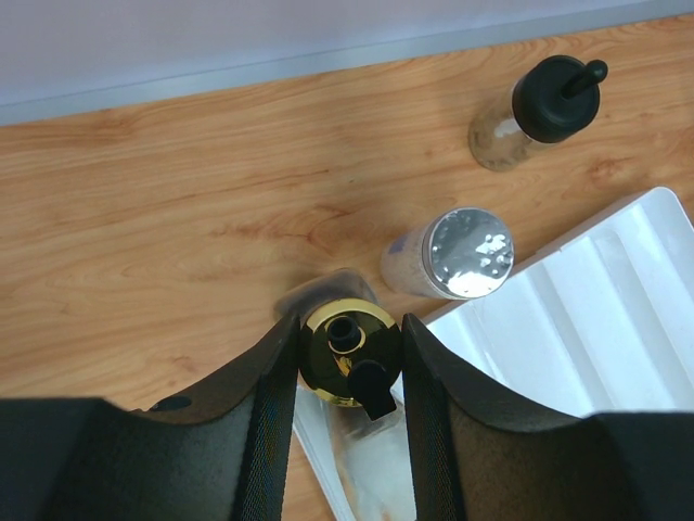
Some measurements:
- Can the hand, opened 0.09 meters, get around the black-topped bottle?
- yes
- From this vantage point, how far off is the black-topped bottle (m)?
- I'd estimate 0.318 meters.
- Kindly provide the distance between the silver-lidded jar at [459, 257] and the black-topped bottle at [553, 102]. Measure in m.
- Best guess: 0.158 meters.
